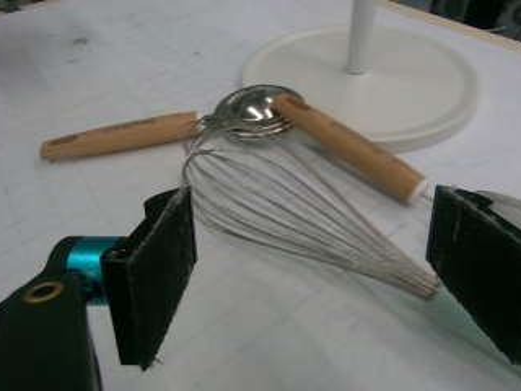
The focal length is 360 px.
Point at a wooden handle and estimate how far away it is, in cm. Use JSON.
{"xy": [168, 127], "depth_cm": 26.8}
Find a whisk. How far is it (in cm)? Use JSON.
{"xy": [266, 199], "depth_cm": 23.2}
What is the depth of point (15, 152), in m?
0.279
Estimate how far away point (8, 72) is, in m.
0.377
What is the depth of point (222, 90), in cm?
32.9
